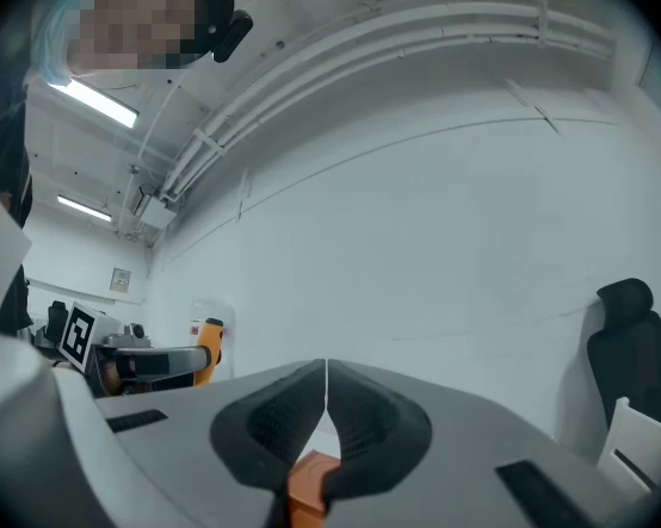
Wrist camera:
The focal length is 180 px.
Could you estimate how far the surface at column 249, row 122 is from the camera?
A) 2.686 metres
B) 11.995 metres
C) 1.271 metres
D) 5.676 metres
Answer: C
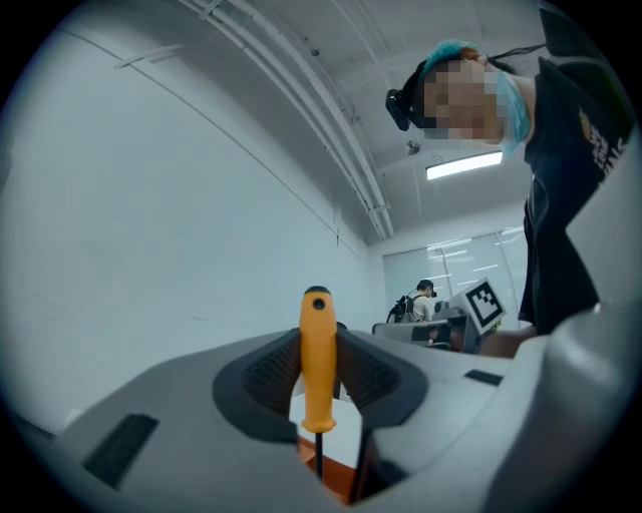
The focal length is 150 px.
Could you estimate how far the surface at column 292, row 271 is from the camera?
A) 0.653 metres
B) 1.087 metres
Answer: B
